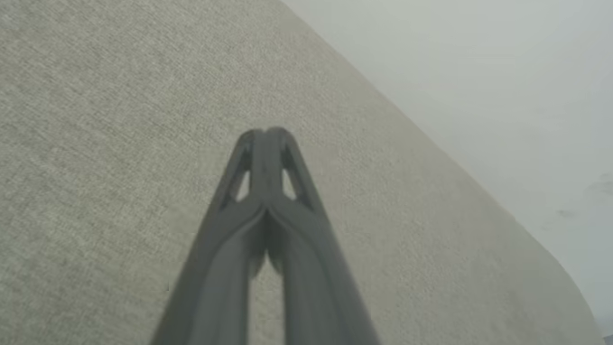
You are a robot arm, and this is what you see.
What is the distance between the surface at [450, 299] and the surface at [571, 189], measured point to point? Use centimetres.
60.8
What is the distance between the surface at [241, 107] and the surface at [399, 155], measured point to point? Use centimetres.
18.1
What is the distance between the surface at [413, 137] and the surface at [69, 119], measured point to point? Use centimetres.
34.4
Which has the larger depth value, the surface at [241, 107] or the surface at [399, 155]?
surface at [399, 155]
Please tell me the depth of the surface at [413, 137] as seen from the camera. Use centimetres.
45.8
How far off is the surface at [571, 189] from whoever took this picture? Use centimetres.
82.4
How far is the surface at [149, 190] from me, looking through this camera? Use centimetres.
20.2
